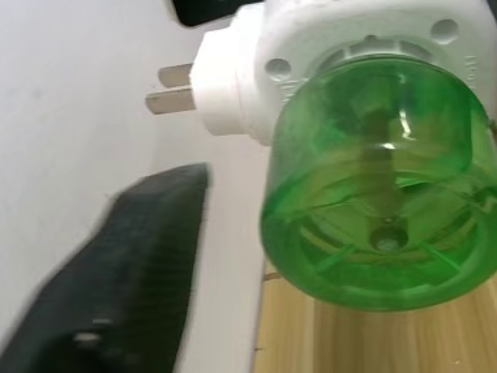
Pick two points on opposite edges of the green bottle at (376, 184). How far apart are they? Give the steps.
True span ≈ 4.9 cm
Edge pixels: (339, 66), (415, 307)
Span in the image = √((415 − 339)² + (307 − 66)²) = 253 px
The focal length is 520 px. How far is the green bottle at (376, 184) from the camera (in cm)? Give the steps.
Depth = focal length × true span / span in the image = 520 × 4.9 / 253 = 10.1 cm
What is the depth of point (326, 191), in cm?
9.0
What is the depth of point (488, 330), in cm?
35.0
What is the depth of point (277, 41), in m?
0.106
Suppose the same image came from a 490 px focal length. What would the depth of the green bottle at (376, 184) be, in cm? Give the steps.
Depth = focal length × true span / span in the image = 490 × 4.9 / 253 = 9.5 cm
